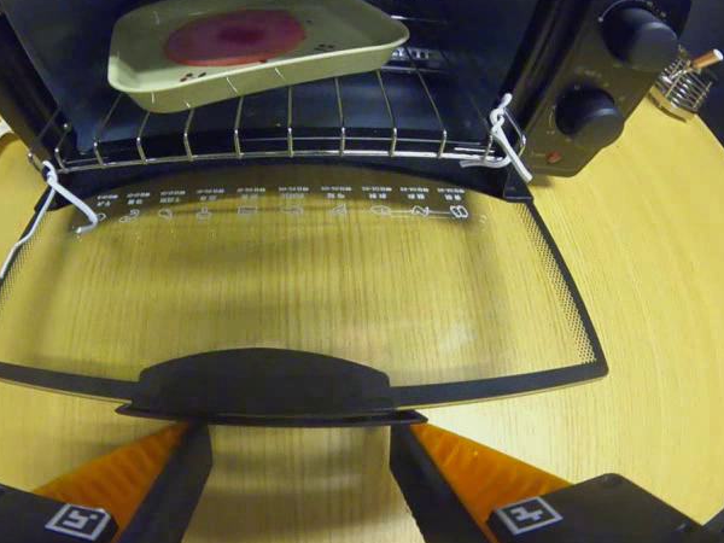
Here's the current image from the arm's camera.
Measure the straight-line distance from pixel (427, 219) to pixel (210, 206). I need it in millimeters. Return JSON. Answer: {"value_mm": 120}
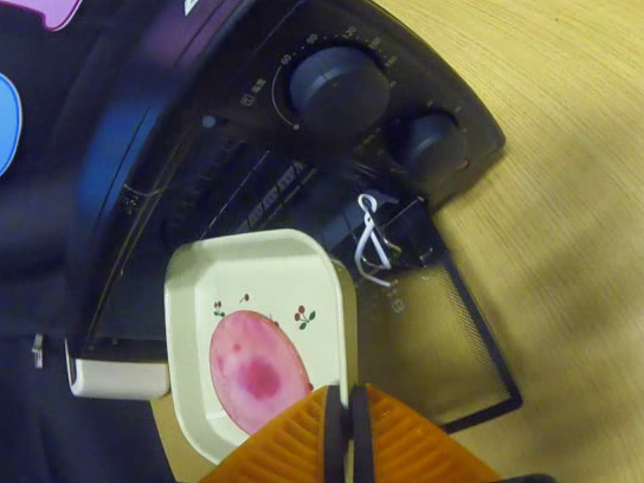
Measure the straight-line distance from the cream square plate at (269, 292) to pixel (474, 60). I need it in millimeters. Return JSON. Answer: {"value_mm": 229}
